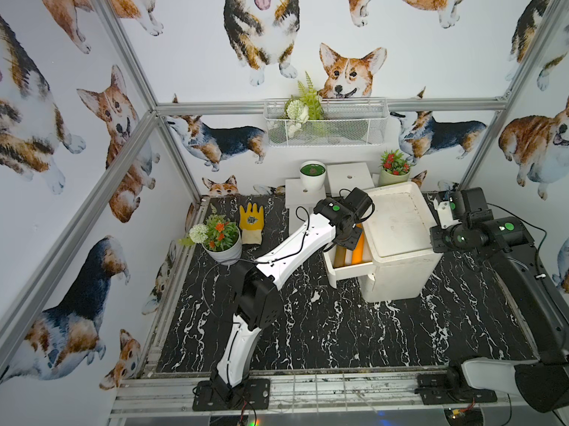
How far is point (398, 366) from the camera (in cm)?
80.6
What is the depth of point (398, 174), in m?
0.957
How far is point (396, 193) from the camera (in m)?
0.909
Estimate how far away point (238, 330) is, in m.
0.578
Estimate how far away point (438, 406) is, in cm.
73.8
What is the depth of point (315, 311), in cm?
90.5
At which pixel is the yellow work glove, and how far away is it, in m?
(251, 219), 1.132 m
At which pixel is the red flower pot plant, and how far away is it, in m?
(394, 167), 0.950 m
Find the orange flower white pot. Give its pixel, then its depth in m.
(221, 240), 0.923 m
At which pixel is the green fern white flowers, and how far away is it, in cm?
(307, 104), 82.7 cm
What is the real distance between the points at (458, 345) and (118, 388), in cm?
98.0
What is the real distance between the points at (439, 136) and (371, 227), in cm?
52.3
